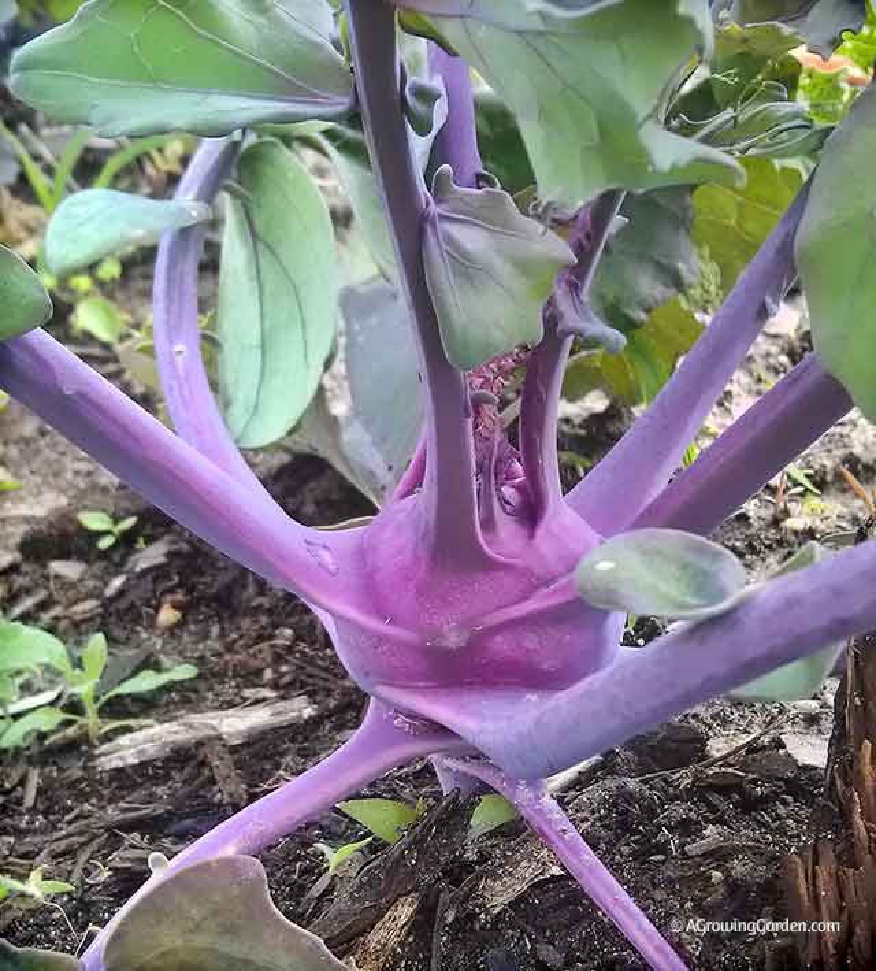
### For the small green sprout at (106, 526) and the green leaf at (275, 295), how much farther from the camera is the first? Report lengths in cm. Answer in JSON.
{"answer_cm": 7.5}

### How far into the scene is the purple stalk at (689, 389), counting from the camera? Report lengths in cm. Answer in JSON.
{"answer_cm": 31.0}

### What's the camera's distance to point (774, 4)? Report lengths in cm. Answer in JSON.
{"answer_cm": 30.4}

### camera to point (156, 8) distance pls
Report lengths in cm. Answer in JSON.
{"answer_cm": 28.4}

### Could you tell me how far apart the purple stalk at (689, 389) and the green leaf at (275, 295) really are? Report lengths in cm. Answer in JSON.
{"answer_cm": 11.2}

